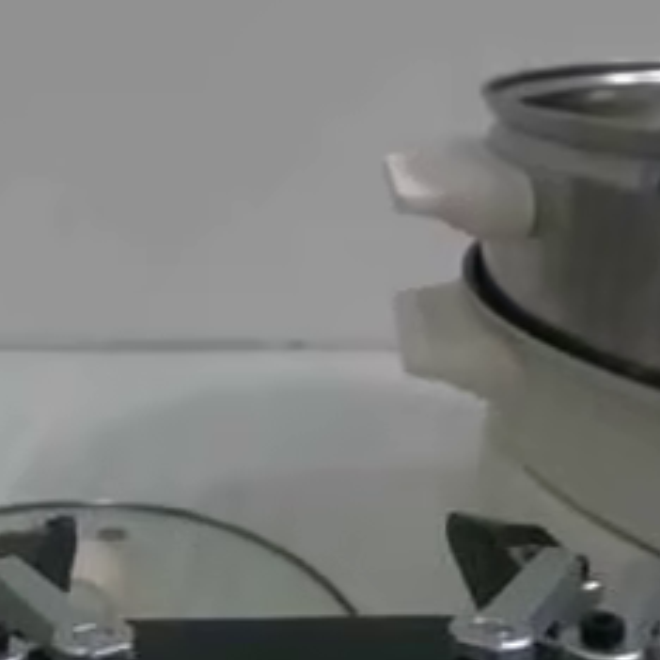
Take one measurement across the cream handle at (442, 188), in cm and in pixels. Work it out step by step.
Actual size ≈ 4.7 cm
Edge pixels: (390, 188), (531, 188)
Size in pixels = 531 - 390 = 141 px
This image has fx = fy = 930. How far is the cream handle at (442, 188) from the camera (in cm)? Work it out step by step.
Distance = focal length * actual size / size in pixels = 930 * 4.7 / 141 = 31.0 cm
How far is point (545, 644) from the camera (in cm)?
16.4
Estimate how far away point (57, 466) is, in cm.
53.6
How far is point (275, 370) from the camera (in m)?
0.658
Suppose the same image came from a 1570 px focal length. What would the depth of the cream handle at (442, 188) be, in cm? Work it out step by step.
Distance = focal length * actual size / size in pixels = 1570 * 4.7 / 141 = 52.3 cm
